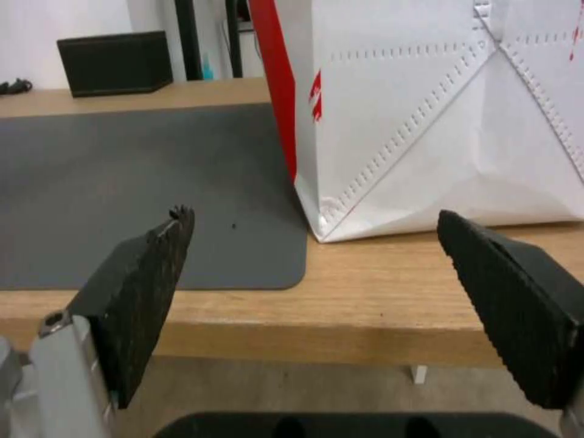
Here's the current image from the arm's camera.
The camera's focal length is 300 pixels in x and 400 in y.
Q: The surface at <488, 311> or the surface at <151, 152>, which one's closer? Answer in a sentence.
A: Looking at the surface at <151, 152> and the surface at <488, 311>, what sits nearer the lens is the surface at <488, 311>.
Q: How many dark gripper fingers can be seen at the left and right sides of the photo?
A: Two
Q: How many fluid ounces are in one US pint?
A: 16 fluid ounces
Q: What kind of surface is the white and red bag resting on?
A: It is resting on a light wooden tabletop.
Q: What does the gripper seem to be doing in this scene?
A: Approaching the white and red bag
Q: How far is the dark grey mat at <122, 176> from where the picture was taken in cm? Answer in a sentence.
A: From the lens, the dark grey mat at <122, 176> is about 34.7 centimeters away.
